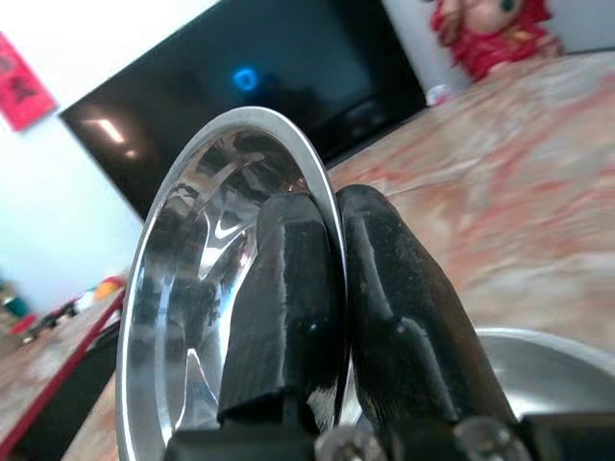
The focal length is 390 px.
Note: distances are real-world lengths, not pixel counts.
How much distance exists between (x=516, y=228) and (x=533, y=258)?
0.175 ft

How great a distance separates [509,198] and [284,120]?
0.348m

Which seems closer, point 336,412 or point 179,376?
point 336,412

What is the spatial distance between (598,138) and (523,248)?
0.178 meters

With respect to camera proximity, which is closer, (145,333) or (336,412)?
(336,412)

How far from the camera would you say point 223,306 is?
180 mm

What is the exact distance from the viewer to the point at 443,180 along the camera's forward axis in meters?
0.511

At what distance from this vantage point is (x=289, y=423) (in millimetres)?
61

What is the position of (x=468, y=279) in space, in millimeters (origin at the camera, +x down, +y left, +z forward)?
(42, -130, 315)

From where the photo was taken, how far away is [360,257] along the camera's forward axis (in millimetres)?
67

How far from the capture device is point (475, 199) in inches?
16.67

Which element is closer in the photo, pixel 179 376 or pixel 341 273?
pixel 341 273

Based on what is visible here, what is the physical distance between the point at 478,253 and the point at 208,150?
269 mm

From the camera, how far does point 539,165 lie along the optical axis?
16.08 inches

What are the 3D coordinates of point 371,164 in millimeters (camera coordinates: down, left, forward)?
(-127, -128, 791)

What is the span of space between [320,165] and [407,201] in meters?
0.451

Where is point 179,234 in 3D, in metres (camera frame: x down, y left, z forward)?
(0.004, 0.062, 0.186)

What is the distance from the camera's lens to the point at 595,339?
0.208 m

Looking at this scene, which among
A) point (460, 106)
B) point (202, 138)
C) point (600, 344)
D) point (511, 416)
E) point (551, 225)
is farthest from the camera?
point (460, 106)

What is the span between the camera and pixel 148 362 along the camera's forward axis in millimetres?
182

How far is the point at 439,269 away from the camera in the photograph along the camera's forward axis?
0.229ft

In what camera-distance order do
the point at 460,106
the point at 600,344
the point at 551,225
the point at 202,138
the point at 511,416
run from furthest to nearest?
the point at 460,106 → the point at 551,225 → the point at 600,344 → the point at 202,138 → the point at 511,416

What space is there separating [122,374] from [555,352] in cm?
19.2
